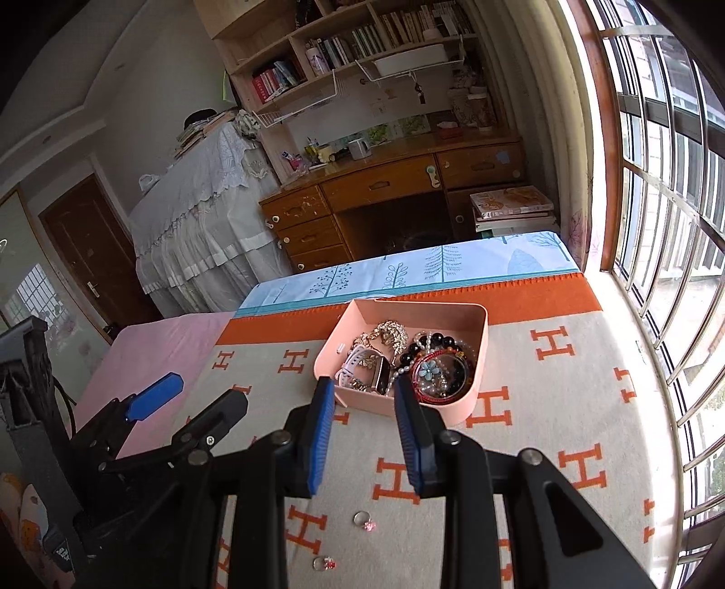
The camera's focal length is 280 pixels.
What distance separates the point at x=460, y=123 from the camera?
~106.7 cm.
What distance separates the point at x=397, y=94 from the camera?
~112.1 cm.
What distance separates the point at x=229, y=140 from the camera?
~111.0 cm.
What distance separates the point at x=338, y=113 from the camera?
~125.7 cm.
